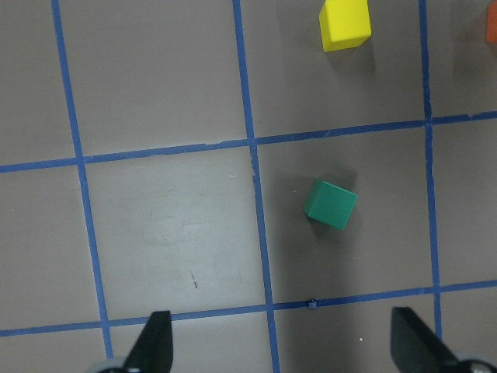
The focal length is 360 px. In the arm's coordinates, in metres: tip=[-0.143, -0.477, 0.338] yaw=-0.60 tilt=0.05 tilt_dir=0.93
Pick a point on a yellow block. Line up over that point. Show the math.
Yellow block: pixel (344, 19)
Where the gripper would land: (261, 213)
Offset right in the picture ≈ 0.102 m
Offset up in the picture ≈ 0.239 m
Picture right, in the arm's axes = (cos(yaw), sin(yaw)) = (cos(-0.60), sin(-0.60)) = (0.825, -0.565)
Picture up, in the arm's axes = (-sin(yaw), cos(yaw)) = (0.565, 0.825)
Move = offset right × picture right + offset up × picture up = 0.102 × (0.825, -0.565) + 0.239 × (0.565, 0.825) = (0.219, 0.140) m
Target = tip + move = (-0.143, -0.477) + (0.219, 0.140) = (0.076, -0.337) m
Distance to move = √(0.219² + 0.140²) = 0.260 m
Lined up before moving (within 0.02 m)? 0.260 ≥ 0.02, so no
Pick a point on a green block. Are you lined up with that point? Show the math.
Green block: pixel (330, 203)
Where the gripper would land: (261, 213)
Offset right in the picture ≈ 0.085 m
Offset up in the picture ≈ 0.017 m
Picture right, in the arm's axes = (cos(yaw), sin(yaw)) = (cos(-0.60), sin(-0.60)) = (0.825, -0.565)
Picture up, in the arm's axes = (-sin(yaw), cos(yaw)) = (0.565, 0.825)
Move = offset right × picture right + offset up × picture up = 0.085 × (0.825, -0.565) + 0.017 × (0.565, 0.825) = (0.080, -0.034) m
Target = tip + move = (-0.143, -0.477) + (0.080, -0.034) = (-0.063, -0.511) m
Distance to move = √(0.080² + (-0.034)²) = 0.087 m
Lined up (within 0.02 m)? 0.087 ≥ 0.02, so no
